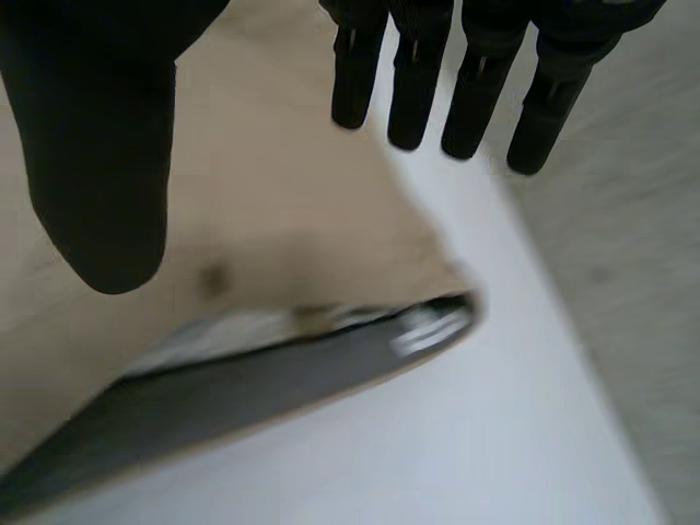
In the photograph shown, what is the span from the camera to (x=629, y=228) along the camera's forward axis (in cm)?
58.9

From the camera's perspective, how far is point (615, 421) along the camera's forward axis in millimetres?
570

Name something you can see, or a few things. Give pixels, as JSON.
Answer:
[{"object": "beige cloth", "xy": [275, 209]}]

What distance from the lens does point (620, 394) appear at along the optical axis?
1.971 feet

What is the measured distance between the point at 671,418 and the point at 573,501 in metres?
0.235

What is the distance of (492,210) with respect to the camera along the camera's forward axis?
0.599 metres

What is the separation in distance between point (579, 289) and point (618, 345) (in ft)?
0.302

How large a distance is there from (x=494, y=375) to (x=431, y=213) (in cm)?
18.5

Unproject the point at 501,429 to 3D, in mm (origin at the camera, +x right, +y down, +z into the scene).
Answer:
(150, 164, 413)

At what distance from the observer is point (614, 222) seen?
603mm

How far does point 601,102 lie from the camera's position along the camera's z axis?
0.610 metres

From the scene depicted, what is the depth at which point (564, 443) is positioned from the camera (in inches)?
18.42

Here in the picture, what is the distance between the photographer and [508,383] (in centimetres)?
44.8

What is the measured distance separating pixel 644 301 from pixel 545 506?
32.8 cm

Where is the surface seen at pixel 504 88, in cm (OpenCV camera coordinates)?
(26.2, -28.2, 70.8)
